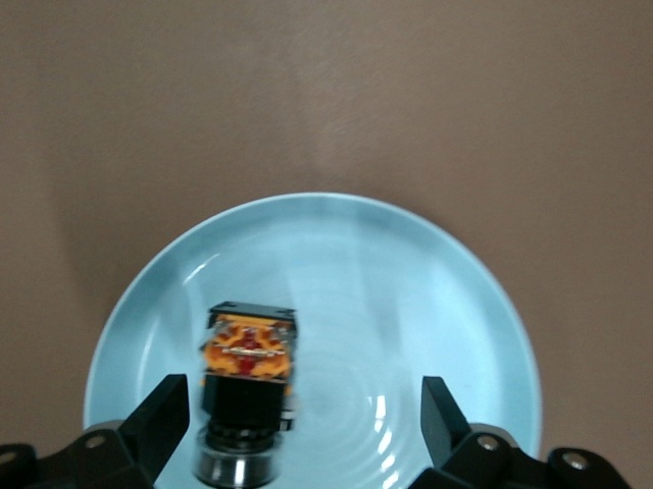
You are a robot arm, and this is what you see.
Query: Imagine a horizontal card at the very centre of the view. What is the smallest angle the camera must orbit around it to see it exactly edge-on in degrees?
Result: 88 deg.
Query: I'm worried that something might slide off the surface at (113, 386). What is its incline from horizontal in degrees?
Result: 42 deg.
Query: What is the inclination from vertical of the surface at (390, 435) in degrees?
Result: 88 deg.
